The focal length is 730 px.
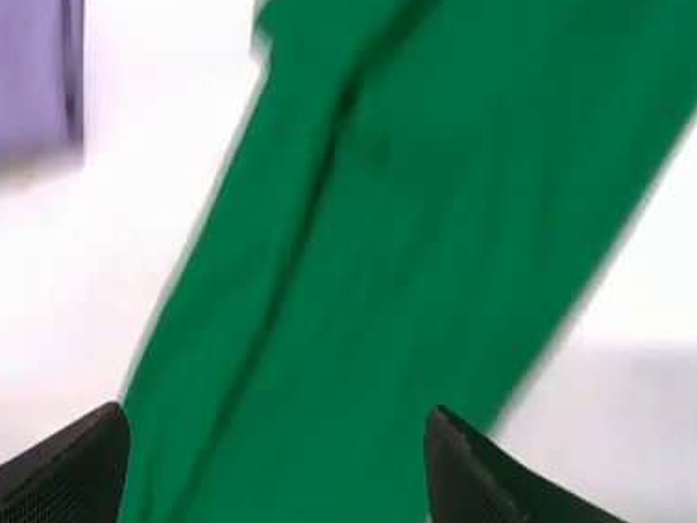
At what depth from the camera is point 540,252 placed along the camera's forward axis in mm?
334

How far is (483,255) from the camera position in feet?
1.140

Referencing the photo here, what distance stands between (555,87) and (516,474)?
0.264 m

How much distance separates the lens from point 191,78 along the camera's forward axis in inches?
18.36

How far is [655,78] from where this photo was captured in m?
0.316

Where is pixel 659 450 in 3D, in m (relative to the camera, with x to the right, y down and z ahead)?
(0.131, 0.080, 0.305)

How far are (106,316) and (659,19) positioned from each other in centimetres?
37.8

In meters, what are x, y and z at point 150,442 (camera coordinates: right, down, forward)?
(-0.131, 0.120, 0.463)

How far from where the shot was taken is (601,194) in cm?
32.3

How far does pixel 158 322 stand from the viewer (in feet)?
1.530

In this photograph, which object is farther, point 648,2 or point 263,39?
point 263,39

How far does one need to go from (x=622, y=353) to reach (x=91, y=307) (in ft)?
1.182

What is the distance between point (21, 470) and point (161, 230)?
0.385 metres

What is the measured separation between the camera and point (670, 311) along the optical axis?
0.307 m

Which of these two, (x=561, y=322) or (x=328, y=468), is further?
(x=328, y=468)

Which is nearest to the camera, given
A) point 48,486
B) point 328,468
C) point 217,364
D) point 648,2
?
point 48,486

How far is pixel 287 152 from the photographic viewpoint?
41.6cm

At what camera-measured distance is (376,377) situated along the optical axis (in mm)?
370

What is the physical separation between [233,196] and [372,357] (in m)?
0.136

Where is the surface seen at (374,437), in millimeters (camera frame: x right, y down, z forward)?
(13, 90, 366)

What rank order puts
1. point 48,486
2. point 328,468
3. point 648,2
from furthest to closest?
point 328,468 > point 648,2 > point 48,486

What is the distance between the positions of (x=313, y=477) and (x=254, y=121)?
209 mm
